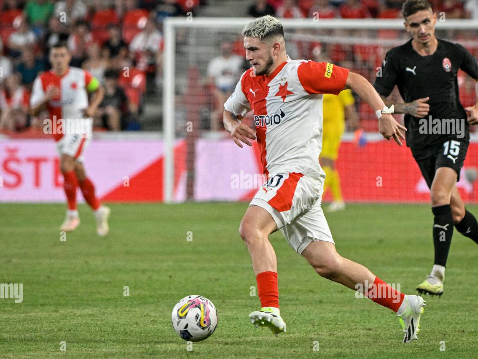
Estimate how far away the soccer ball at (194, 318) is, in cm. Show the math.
Endpoints: (194, 294), (194, 342)
True size ≈ 29.8 cm
Apparent size = 342 − 294 = 48 px
Focal length ≈ 890 px
Depth = focal length × true size / apparent size = 890 × 29.8 / 48 = 552.5 cm
